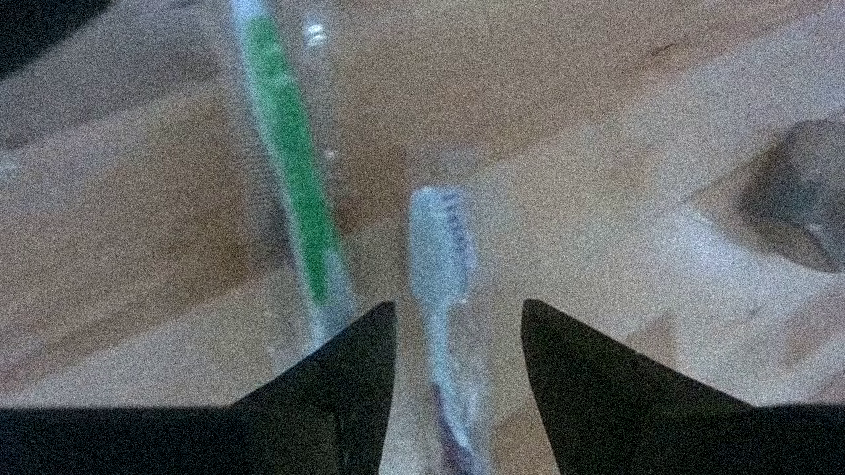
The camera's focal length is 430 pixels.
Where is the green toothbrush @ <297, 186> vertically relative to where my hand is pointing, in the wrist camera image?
3 centimetres up

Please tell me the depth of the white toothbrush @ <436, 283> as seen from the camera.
approx. 11 centimetres

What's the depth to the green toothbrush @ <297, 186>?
approx. 10 centimetres

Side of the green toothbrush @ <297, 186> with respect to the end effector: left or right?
left

